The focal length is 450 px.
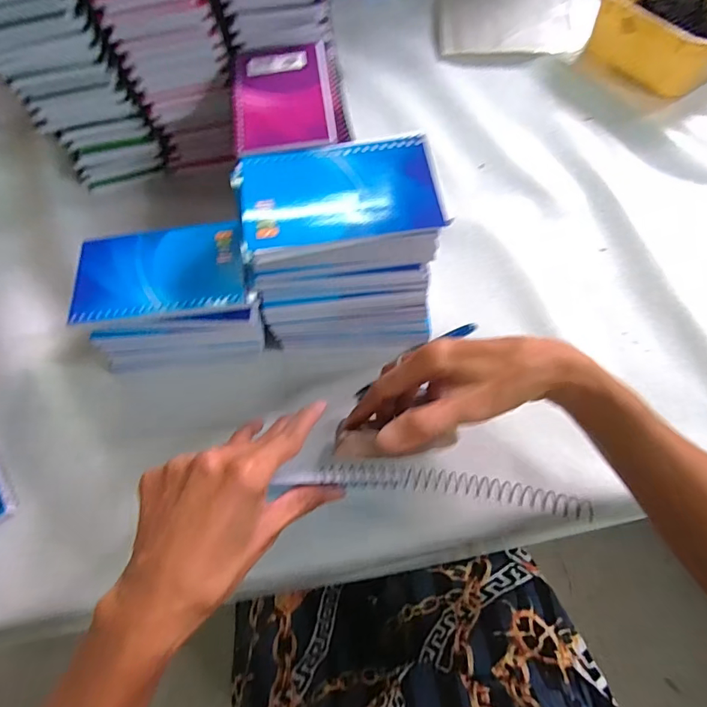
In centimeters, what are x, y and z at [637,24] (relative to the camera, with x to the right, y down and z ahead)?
(31.6, -36.6, 50.4)

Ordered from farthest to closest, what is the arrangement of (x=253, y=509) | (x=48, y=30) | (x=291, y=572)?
(x=48, y=30), (x=291, y=572), (x=253, y=509)

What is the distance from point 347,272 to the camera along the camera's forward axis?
13.37 inches

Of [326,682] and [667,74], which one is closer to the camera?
[326,682]

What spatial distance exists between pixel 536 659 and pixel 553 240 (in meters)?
0.39

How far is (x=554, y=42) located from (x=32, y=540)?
0.79 meters

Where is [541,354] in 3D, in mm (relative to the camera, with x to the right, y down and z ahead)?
(111, 1, 268)

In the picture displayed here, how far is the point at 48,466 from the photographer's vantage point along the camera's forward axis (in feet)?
1.20

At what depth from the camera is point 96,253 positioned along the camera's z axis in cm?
36.0

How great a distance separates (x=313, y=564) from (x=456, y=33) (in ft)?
2.12

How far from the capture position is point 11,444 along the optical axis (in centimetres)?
38.4

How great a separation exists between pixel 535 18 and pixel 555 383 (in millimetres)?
592

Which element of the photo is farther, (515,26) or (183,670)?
(183,670)

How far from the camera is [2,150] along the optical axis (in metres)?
0.54

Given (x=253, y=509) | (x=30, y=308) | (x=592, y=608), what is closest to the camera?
(x=253, y=509)

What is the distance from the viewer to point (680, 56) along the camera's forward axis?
0.49 m

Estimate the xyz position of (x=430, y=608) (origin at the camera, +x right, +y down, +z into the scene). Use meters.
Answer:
(0.077, 0.255, 0.454)

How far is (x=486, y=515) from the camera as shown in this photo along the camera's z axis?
13.02 inches

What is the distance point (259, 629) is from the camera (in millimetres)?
468

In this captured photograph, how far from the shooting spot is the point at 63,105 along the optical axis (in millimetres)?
442

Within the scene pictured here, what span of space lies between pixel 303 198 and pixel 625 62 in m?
0.49

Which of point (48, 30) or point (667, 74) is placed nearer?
point (48, 30)

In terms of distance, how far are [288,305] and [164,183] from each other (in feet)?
0.90
